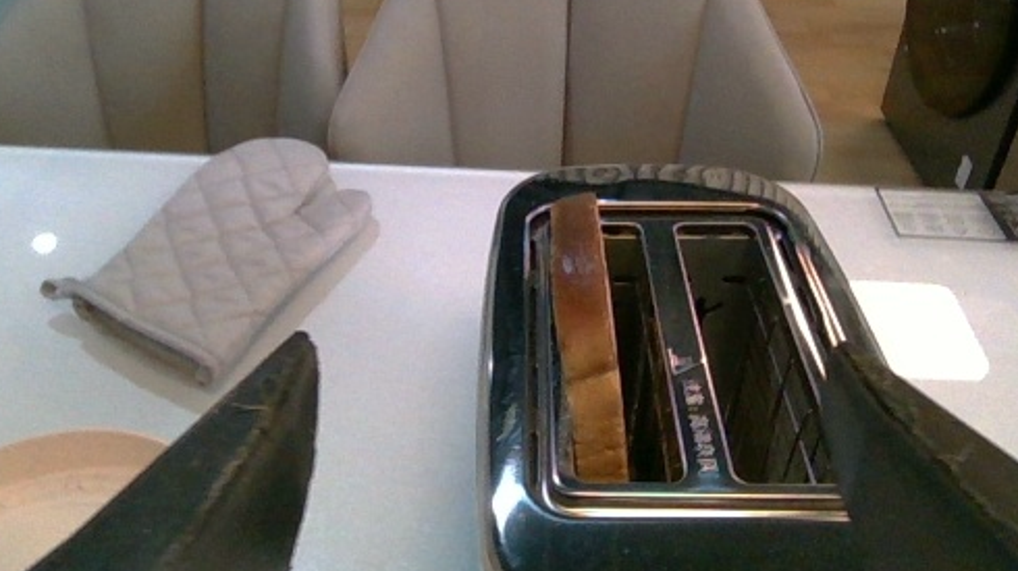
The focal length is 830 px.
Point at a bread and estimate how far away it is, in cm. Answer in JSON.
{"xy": [580, 285], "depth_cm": 33.6}
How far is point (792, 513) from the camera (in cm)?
26.3
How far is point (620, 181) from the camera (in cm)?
41.6
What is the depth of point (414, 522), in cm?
47.3
